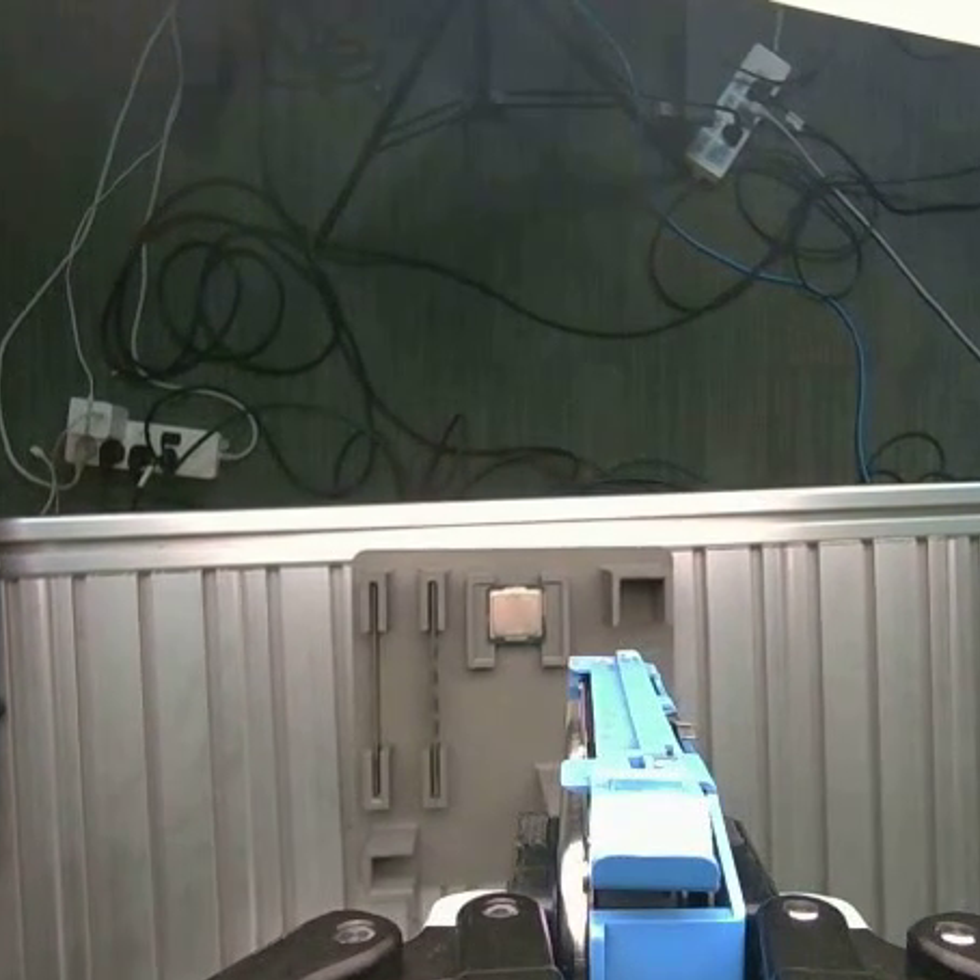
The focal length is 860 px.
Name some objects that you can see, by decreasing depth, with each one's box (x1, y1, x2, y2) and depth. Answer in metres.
- white power strip: [686, 43, 792, 181]; 1.387 m
- black cable: [324, 244, 756, 341]; 1.339 m
- white power strip: [65, 399, 224, 479]; 1.258 m

